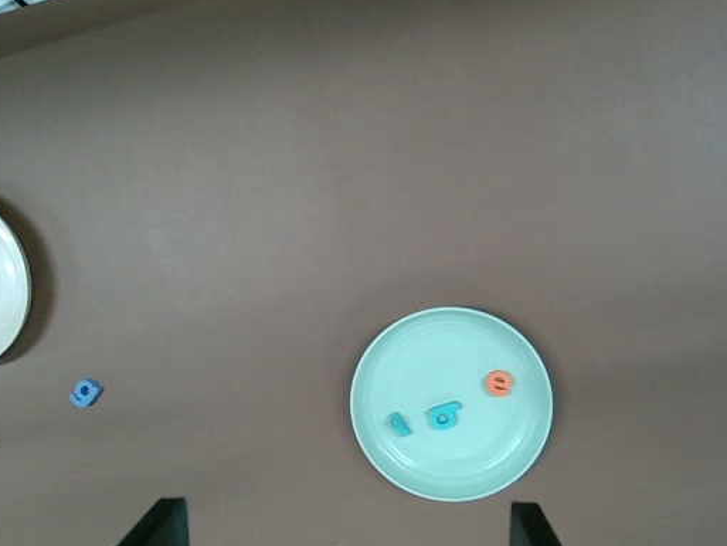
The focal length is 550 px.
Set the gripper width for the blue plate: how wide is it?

~7.8 inches.

